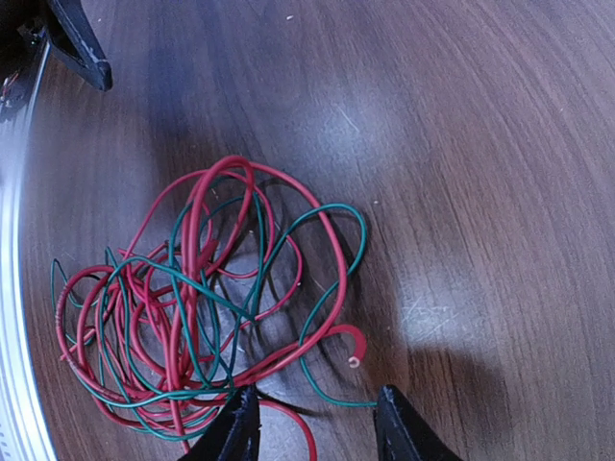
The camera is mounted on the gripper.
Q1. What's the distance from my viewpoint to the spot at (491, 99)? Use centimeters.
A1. 14.8 centimeters

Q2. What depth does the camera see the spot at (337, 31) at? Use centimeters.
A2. 17.7 centimeters

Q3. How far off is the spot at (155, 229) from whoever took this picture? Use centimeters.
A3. 17.5 centimeters

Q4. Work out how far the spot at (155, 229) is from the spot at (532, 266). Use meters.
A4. 0.201 meters

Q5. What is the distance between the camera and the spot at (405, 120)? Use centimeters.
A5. 15.6 centimeters

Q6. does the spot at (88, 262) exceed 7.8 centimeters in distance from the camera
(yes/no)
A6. yes

